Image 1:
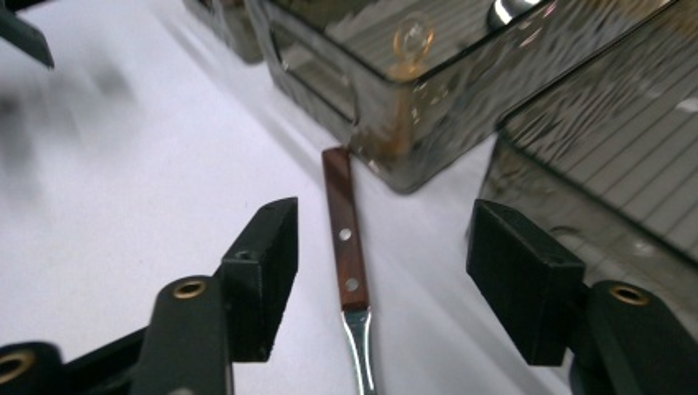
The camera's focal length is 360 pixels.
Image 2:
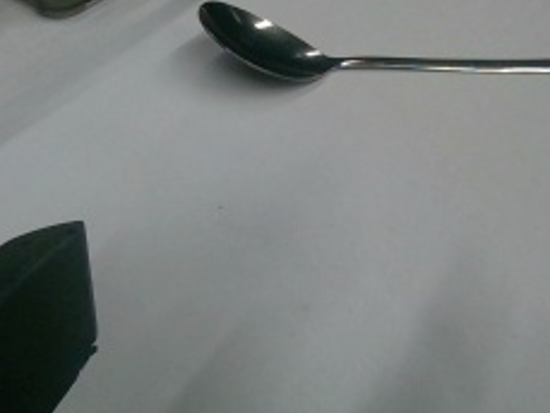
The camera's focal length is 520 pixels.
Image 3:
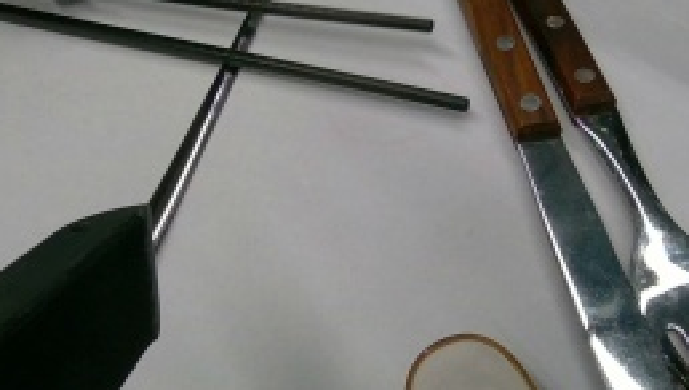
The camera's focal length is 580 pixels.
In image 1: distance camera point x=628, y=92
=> 196 mm
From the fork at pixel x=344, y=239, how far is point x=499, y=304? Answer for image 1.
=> 99 mm
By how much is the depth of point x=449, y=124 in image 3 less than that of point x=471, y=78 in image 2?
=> 32 mm
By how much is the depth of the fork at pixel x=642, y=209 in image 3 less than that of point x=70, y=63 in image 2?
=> 47 mm
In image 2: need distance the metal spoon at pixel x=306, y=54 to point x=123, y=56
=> 67 mm
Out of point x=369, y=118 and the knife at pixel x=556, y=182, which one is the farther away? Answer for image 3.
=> point x=369, y=118
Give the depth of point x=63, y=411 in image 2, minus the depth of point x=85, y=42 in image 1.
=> -233 mm
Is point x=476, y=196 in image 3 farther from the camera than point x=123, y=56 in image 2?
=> nope
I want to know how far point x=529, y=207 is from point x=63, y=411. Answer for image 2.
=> 147 mm
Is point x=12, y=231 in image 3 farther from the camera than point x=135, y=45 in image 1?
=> nope
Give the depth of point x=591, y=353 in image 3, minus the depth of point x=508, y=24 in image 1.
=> -27 mm
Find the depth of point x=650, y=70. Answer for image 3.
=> 175 mm
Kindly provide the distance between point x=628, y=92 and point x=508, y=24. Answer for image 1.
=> 98 mm
